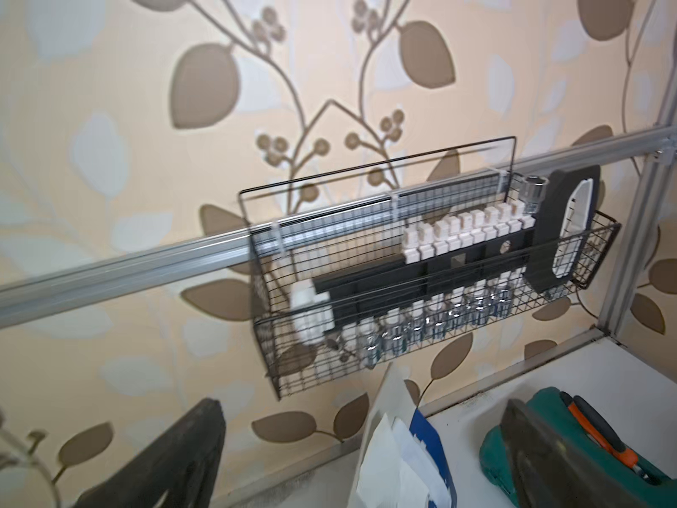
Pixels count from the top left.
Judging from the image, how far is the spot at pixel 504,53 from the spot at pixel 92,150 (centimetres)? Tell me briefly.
About 47.8 centimeters, straight-line.

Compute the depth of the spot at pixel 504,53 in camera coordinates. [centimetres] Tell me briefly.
Depth: 34.8 centimeters.

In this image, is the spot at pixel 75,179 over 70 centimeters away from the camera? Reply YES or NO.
NO.

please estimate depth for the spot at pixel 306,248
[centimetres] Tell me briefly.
About 37.2 centimeters.

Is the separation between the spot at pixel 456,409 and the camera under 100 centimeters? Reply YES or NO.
YES.

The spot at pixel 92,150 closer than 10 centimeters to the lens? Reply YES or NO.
NO.

